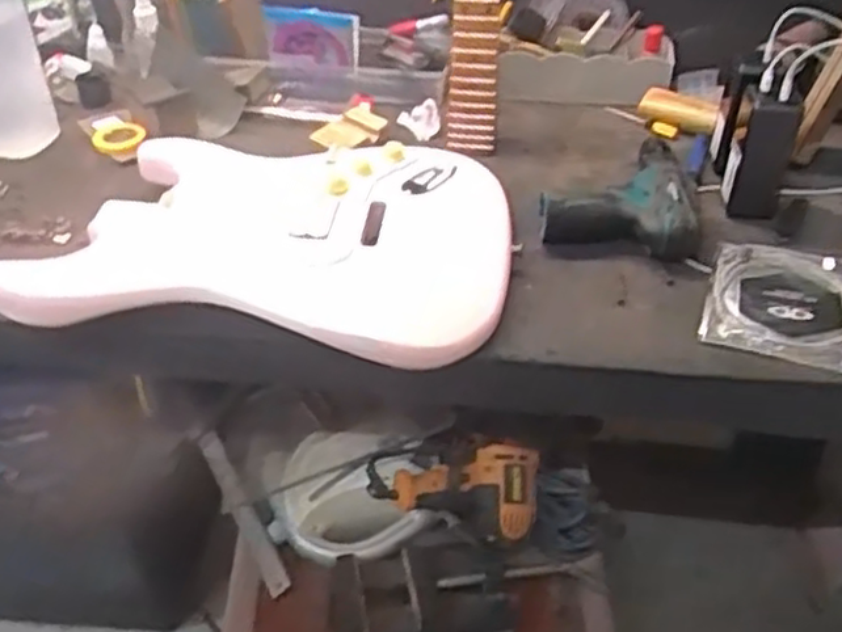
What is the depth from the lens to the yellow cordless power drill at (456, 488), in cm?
103.4
